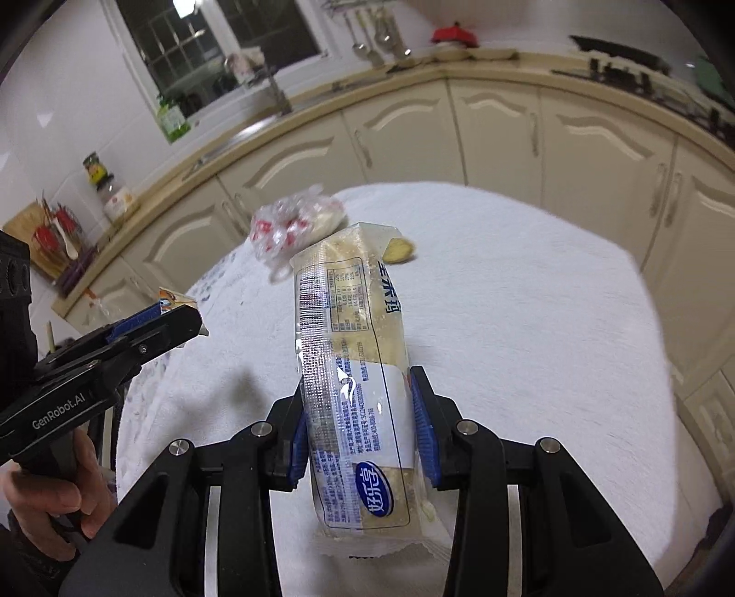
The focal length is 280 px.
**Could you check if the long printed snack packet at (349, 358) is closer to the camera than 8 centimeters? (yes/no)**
no

